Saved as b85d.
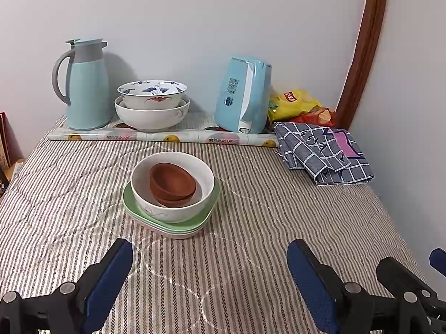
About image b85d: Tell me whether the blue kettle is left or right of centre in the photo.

left

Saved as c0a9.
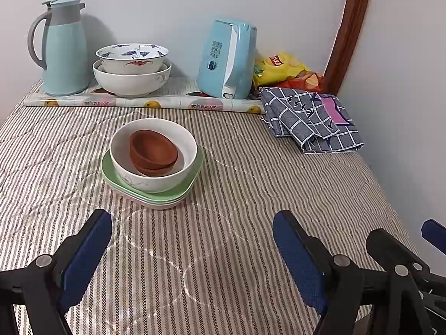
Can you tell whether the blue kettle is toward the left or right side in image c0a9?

left

